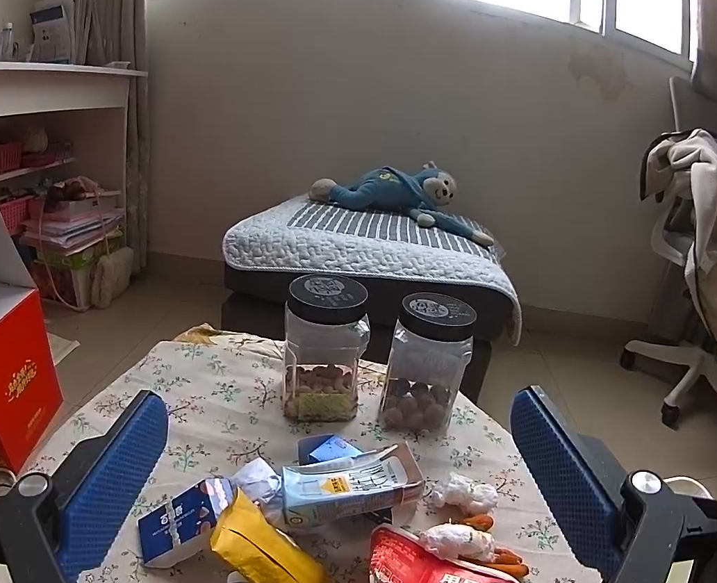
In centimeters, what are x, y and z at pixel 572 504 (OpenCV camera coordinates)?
(4.8, 4.8, 7.8)

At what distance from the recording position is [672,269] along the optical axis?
1.26m

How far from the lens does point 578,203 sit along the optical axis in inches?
50.56

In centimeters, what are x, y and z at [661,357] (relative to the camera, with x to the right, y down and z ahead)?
(103.0, 23.2, 118.2)

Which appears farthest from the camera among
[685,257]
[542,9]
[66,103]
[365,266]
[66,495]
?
[542,9]

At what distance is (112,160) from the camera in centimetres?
121.6

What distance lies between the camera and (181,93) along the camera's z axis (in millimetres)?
1238

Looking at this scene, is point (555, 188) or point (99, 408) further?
point (555, 188)

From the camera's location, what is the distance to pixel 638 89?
1112 mm

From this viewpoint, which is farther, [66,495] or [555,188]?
[555,188]

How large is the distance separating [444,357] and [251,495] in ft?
0.85

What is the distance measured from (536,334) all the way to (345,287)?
112.9 cm

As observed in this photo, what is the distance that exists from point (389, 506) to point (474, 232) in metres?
0.71

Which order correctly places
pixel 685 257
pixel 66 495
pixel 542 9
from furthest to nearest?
pixel 542 9, pixel 685 257, pixel 66 495

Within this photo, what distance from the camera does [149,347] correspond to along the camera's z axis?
1.06 m

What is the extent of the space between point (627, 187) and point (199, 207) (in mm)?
1489

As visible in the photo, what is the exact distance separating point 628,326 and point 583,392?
0.52 meters

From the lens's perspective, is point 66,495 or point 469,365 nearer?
point 66,495

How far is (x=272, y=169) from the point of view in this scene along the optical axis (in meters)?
1.32

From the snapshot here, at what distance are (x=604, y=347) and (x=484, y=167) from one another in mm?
786

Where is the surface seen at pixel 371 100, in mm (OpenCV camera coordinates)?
(43, -582, 1221)

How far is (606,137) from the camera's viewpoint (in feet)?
3.91

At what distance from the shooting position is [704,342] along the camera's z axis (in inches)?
42.79
